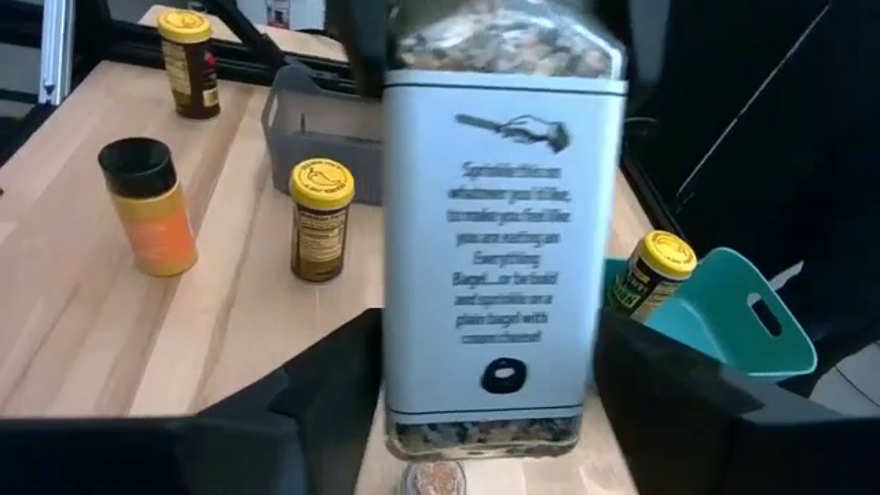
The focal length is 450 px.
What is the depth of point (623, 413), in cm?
8.7
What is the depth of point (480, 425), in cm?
8.6
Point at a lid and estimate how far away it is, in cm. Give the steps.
Position in the image: (322, 180)
Edges: (289, 184), (354, 184)
Size in pixels = 354 - 289 = 65 px
Real size ~ 4.8 cm
Distance = focal length * real size / size in pixels = 450 * 4.8 / 65 = 33.2 cm
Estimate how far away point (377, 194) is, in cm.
48.2
